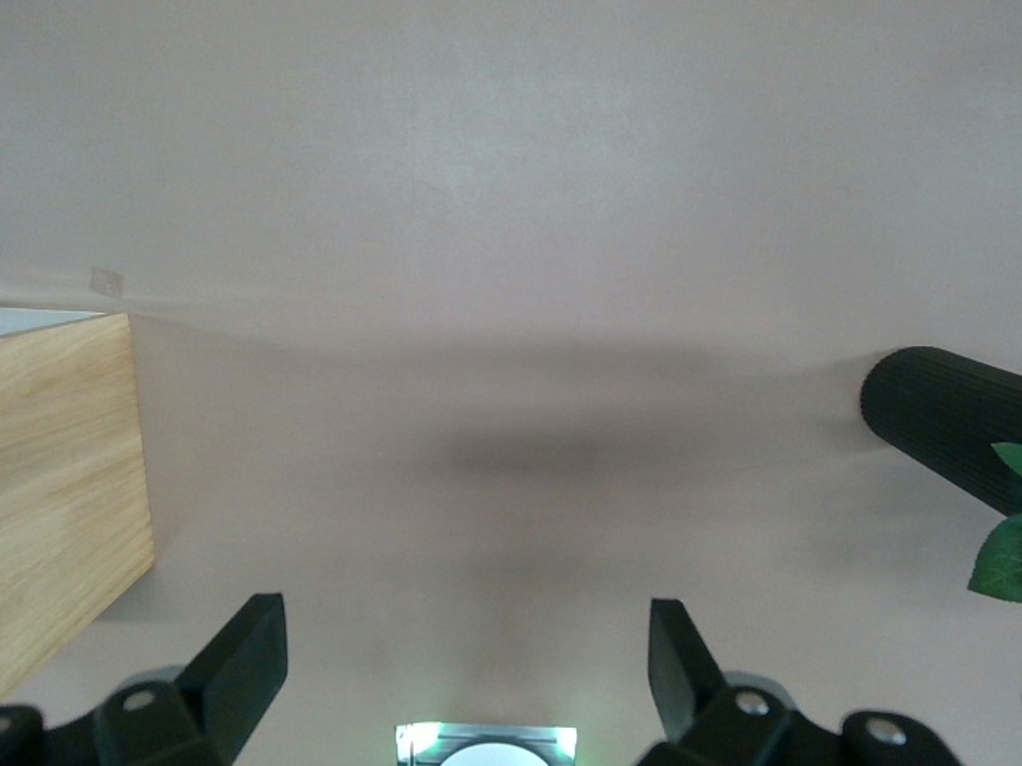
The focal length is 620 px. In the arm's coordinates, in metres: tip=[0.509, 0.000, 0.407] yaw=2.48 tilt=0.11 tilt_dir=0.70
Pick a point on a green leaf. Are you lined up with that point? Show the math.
Green leaf: at (987, 567)
Where the gripper would land: (508, 349)
Error right in the image ~ 0.277 m
Error up in the image ~ -0.089 m
Image right, in the arm's axes = (cos(yaw), sin(yaw)) = (cos(2.48), sin(2.48)) = (-0.789, 0.614)
Image up, in the arm's axes = (-sin(yaw), cos(yaw)) = (-0.614, -0.789)
Move = error right * image right + error up * image up = 0.277 * (-0.789, 0.614) + (-0.089) * (-0.614, -0.789) = (-0.164, 0.240) m
New position = tip + move = (0.509, 0.000) + (-0.164, 0.240) = (0.345, 0.240) m
Distance to move = sqrt((-0.164)**2 + 0.240**2) = 0.291 m
Lined up (within 0.02 m)? 0.291 >= 0.02, so no
